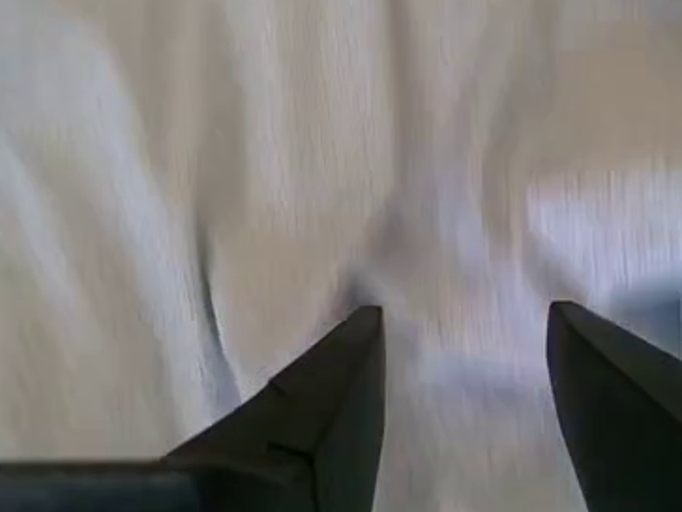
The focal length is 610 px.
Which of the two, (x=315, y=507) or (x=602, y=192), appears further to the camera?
(x=602, y=192)

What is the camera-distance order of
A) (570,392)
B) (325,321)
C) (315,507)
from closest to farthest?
(315,507) < (570,392) < (325,321)

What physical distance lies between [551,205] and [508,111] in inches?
1.47

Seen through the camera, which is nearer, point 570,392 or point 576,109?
point 570,392

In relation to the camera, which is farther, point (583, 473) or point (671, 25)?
point (671, 25)

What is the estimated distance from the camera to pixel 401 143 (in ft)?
0.666

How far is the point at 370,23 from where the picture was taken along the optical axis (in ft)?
0.726

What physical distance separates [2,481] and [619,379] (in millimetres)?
67

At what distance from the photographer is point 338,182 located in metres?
0.202

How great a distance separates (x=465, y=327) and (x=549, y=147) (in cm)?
6.8

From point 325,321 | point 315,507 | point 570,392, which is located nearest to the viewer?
point 315,507

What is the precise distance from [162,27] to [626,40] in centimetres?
17.2

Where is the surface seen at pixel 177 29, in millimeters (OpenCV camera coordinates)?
(-60, -85, 231)

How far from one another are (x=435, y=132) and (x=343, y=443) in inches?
5.74

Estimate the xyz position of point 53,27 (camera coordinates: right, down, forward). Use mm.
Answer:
(-107, -86, 238)

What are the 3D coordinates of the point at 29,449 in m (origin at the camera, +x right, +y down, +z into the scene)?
(-0.089, 0.055, 0.185)

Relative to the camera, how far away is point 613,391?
7.6cm

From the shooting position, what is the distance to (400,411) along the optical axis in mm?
177

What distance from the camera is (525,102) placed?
204 millimetres

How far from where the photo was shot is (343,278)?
19.2 cm

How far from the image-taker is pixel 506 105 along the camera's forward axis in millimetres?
204

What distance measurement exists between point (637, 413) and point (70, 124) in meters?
0.210

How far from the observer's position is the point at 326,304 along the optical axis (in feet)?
0.622
